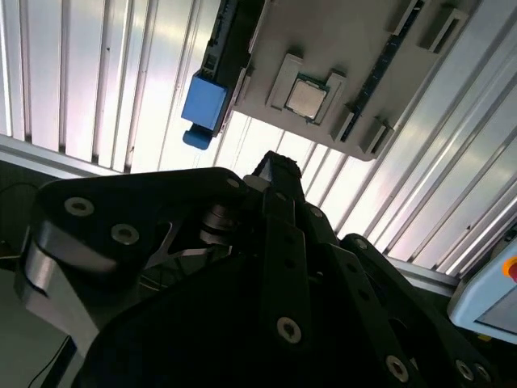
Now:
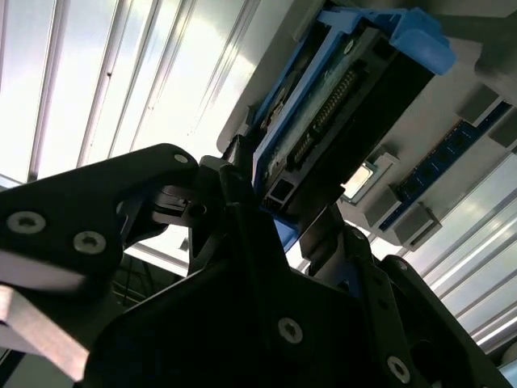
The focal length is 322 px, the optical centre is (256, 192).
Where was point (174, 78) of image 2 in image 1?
[157, 41]
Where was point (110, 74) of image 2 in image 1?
[109, 48]
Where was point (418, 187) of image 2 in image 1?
[364, 97]
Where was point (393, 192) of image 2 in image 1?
[349, 109]
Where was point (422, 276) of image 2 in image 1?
[398, 189]
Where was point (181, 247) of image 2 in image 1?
hidden
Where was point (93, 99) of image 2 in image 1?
[99, 69]
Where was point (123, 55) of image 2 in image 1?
[116, 28]
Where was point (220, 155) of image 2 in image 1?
hidden
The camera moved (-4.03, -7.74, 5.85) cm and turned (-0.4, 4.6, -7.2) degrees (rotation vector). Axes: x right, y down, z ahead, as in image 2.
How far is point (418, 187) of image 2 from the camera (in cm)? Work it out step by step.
Same point in image 1: (364, 97)
Lens distortion: small
Corrected for the turn = (364, 97) rotated by (0.4, -4.6, 7.2) degrees = (347, 109)
Parallax in y = 109 - 187 = -78 px
Pixels from centre = 109 - 192 = -83 px
Depth = (focal length * move down - pixels from centre * move ahead) / parallax = (322 * (-7.74) - (-83) * 5.85) / (-78) = (-2492.28 - (-485.55)) / (-78) = -2006.73 / (-78) = 25.7 cm
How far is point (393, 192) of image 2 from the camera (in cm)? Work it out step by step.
Same point in image 1: (349, 109)
Lens distortion: small
Corrected for the turn = (349, 109) rotated by (0.4, -4.6, 7.2) degrees = (331, 119)
Parallax in y = 119 - 192 = -73 px
Pixels from centre = 119 - 192 = -73 px
Depth = (focal length * move down - pixels from centre * move ahead) / parallax = (322 * (-7.74) - (-73) * 5.85) / (-73) = (-2492.28 - (-427.05)) / (-73) = -2065.23 / (-73) = 28.3 cm
